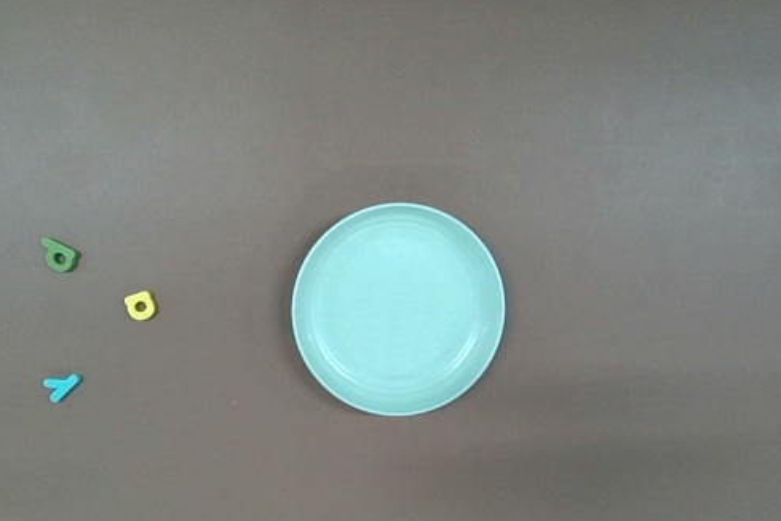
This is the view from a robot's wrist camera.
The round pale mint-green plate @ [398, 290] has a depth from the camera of 58.9 cm.
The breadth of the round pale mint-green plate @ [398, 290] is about 19.7 cm.
